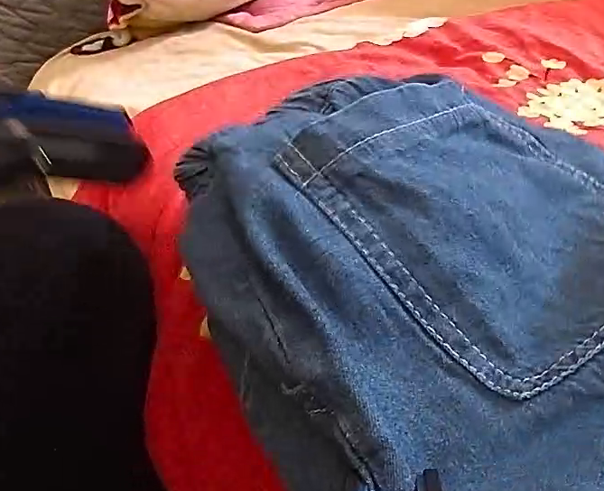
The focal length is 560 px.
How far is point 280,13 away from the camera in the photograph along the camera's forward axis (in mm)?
672

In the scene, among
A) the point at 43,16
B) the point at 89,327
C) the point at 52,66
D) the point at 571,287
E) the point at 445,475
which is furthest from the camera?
the point at 43,16

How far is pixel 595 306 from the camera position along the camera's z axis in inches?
5.34

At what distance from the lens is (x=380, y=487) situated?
0.349 ft

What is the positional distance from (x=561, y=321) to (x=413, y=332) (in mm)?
41

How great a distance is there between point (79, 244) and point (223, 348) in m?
0.117

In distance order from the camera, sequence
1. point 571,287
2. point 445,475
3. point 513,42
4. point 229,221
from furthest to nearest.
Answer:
1. point 513,42
2. point 229,221
3. point 571,287
4. point 445,475

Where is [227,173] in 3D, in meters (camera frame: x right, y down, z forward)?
(-0.024, -0.023, 0.175)

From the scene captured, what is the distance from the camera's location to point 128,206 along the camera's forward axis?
0.308m

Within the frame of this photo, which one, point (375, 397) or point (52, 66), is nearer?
point (375, 397)

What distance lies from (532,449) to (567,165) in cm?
11.4

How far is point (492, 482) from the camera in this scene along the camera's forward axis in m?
0.110

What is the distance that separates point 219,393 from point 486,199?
0.113 metres

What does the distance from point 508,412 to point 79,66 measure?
0.740 metres

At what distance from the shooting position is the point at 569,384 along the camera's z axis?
4.76 inches

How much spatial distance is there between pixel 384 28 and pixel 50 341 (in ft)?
1.560

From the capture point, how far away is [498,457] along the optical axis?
0.372ft

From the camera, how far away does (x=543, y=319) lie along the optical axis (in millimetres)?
137

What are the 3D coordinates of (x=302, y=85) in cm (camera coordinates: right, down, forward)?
(-0.3, -11.6, 38.9)

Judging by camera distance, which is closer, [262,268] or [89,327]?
[262,268]

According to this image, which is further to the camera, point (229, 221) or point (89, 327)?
point (89, 327)

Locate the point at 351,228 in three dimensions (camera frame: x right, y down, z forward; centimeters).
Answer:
(1.4, -0.5, 15.4)

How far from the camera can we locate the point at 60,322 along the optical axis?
0.719 feet
